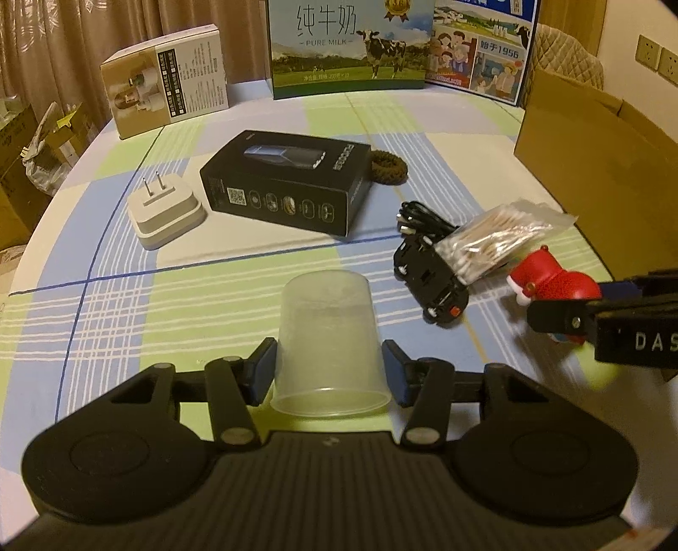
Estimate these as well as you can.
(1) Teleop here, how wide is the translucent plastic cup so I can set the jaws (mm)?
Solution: around 47 mm
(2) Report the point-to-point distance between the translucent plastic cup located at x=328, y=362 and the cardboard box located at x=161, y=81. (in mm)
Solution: around 444 mm
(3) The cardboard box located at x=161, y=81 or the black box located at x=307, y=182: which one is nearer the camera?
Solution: the black box
